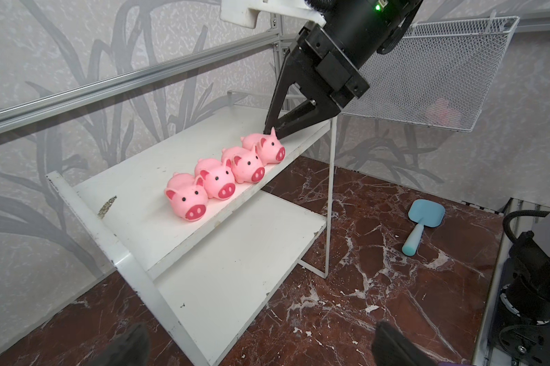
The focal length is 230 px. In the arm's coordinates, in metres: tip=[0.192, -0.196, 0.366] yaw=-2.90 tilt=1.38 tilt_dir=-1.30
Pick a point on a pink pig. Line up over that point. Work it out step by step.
Pink pig: at (185, 193)
Going straight down, the gripper lands: below the image
Offset right in the image ≈ -0.061 m
Offset up in the image ≈ 0.113 m
Image right, in the arm's axes = (cos(yaw), sin(yaw)) = (cos(-2.90), sin(-2.90)) = (-0.971, -0.239)
Image up, in the arm's axes = (-sin(yaw), cos(yaw)) = (0.239, -0.971)
Move = offset right × image right + offset up × image up = -0.061 × (-0.971, -0.239) + 0.113 × (0.239, -0.971) = (0.086, -0.095) m
Target = tip + move = (0.192, -0.196) + (0.086, -0.095) = (0.278, -0.291) m
Distance to move = √(0.086² + (-0.095)²) = 0.128 m
Lined up before moving (within 0.02 m)? 0.128 ≥ 0.02, so no
